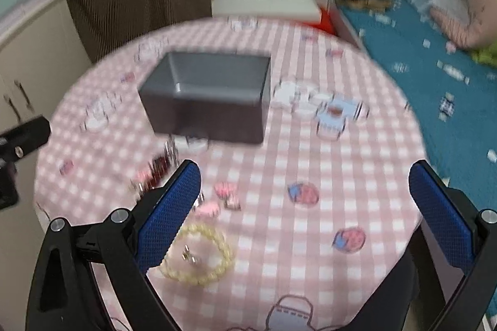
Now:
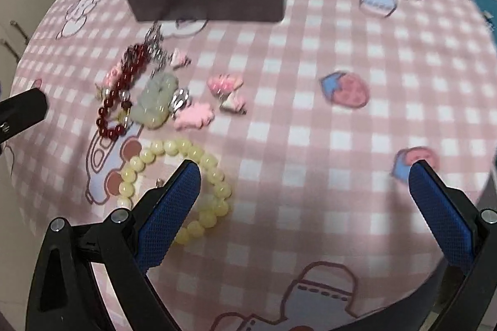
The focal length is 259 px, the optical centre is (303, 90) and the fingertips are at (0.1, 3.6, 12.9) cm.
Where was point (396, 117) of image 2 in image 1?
[337, 209]
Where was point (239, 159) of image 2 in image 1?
[237, 236]
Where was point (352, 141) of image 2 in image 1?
[307, 226]
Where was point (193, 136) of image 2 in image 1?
[207, 222]
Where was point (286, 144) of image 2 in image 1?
[266, 227]
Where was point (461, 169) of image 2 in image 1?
[383, 240]
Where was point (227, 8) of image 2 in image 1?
[223, 133]
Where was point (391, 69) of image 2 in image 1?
[336, 177]
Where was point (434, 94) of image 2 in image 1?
[366, 192]
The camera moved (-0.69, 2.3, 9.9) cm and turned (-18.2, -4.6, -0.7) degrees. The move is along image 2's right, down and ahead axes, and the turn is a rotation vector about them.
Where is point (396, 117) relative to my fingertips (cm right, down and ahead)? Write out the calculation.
Same point in image 1: (337, 209)
Lens distortion: large, but it mostly cancels out here
Corrected for the turn = (337, 209) rotated by (18.2, 4.6, 0.7) degrees = (354, 121)
Parallax in x = 354 − 396 = -42 px
Pixels from centre = 354 − 303 = 51 px
Depth = (focal length × move right − pixels from centre × move ahead) ÷ parallax = (259 × (-0.69) − 51 × 9.9) ÷ (-42) = (-178.71 − 504.9) ÷ (-42) = -683.61 ÷ (-42) = 16.3 cm
Right of the camera ≈ 6.2 cm
Down from the camera ≈ 1.8 cm
Offset = (right, down, depth) − fingertips = (6.2, 1.8, 16.3) − (0.1, 3.6, 12.9) = (6.1, -1.8, 3.4) cm
Would the fingertips close on that exact spot? no
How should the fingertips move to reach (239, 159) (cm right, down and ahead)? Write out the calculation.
Same point in image 1: (237, 236)
Lens distortion: too large to triangulate
Estimated depth ≈ 13.8 cm
Right of the camera ≈ -3.6 cm
Down from the camera ≈ 3.9 cm
Offset = (right, down, depth) − fingertips = (-3.6, 3.9, 13.8) − (0.1, 3.6, 12.9) = (-3.7, 0.3, 0.9) cm
Would the fingertips close on that exact spot? maybe
